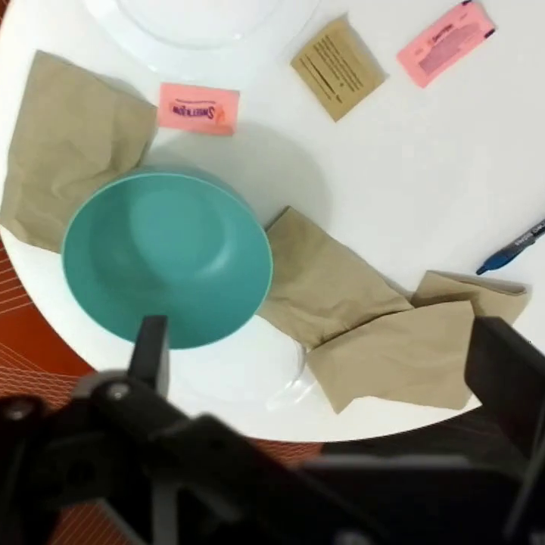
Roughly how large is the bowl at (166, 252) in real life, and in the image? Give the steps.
Actual size ≈ 16.5 cm
Opposite edges: (86, 312), (249, 208)
Size in pixels = √((249 - 86)² + (312 - 208)²) = 193 px
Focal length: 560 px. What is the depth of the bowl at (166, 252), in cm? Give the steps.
Depth = focal length · actual size / size in pixels = 560 · 16.5 / 193 = 47.9 cm
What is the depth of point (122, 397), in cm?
11.2
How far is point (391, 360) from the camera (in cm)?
55.2
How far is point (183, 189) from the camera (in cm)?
47.4
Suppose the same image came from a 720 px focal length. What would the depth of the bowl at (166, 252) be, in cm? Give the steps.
Depth = focal length · actual size / size in pixels = 720 · 16.5 / 193 = 61.6 cm
